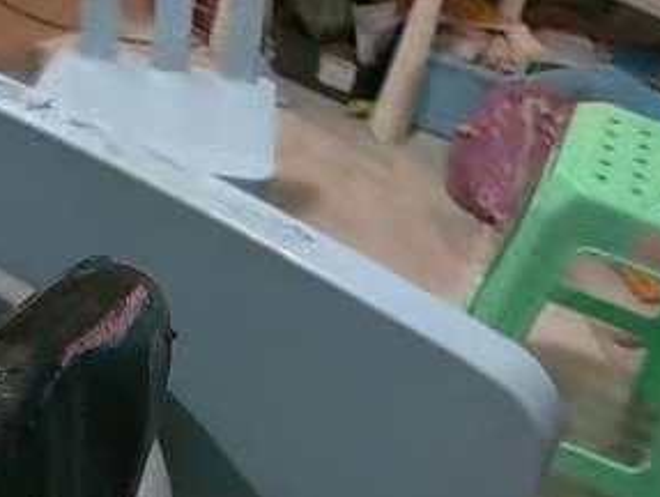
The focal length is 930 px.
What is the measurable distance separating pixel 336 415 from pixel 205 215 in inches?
3.68

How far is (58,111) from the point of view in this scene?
1.324ft

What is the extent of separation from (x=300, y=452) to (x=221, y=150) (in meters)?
0.74

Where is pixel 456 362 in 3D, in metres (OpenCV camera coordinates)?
(0.046, 0.041, 0.339)

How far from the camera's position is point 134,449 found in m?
0.09

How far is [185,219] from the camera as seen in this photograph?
0.37 m

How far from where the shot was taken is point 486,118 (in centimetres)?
164.6

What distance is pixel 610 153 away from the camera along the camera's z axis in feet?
3.32

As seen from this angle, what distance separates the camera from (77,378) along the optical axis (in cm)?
7.7

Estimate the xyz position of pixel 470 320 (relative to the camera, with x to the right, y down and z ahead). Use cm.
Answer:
(5.4, 2.8, 35.7)

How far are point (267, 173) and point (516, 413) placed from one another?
76.1cm

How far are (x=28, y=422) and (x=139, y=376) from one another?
0.02 metres

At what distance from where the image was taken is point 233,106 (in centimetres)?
119.0

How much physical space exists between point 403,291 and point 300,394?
6.0cm

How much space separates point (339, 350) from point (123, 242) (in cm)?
10.2

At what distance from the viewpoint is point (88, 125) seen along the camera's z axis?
40.0 centimetres

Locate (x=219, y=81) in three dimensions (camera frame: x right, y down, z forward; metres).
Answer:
(-0.142, -0.218, 1.238)

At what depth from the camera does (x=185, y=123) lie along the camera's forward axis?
1.14m
